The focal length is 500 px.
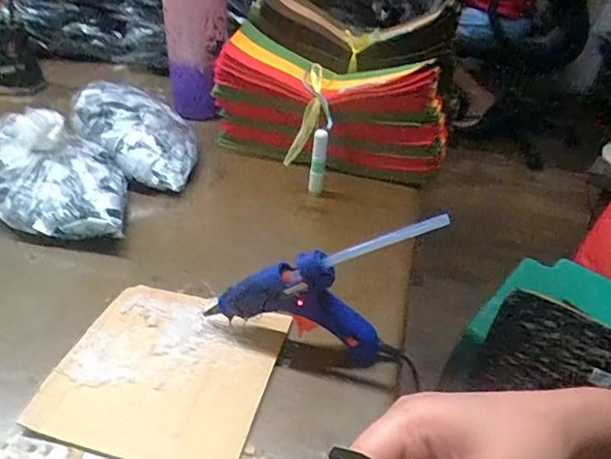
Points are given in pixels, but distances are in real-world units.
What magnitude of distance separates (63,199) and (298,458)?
35.3 cm

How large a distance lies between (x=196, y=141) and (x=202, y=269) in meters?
0.244

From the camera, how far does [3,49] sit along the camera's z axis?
0.835 meters

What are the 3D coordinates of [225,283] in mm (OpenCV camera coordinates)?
(-78, 53, 490)

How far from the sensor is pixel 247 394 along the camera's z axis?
38.2 cm

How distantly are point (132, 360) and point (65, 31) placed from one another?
846mm

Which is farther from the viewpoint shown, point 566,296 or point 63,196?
point 566,296

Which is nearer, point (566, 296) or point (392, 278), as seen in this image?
point (392, 278)

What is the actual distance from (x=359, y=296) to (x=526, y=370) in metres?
0.390

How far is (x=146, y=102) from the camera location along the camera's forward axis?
67.7cm

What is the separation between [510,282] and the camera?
95.1 cm

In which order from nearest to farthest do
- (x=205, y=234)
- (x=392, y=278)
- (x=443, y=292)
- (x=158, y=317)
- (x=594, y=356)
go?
(x=158, y=317)
(x=392, y=278)
(x=205, y=234)
(x=594, y=356)
(x=443, y=292)

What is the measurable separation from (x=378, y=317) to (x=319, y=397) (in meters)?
0.129

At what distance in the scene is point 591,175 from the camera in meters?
1.925

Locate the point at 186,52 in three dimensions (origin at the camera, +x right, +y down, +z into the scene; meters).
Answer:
(-0.176, -0.261, 0.744)

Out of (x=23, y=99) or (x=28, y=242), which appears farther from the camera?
(x=23, y=99)

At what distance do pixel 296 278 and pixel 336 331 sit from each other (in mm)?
57

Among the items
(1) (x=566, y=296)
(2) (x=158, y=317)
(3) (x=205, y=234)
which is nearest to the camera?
(2) (x=158, y=317)

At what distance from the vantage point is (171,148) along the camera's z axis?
63.1 centimetres

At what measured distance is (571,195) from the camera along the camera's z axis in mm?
2138

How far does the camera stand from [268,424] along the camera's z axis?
36.7 centimetres

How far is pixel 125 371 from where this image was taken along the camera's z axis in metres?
0.392

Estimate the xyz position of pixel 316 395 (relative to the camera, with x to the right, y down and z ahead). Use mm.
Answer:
(9, 129, 392)
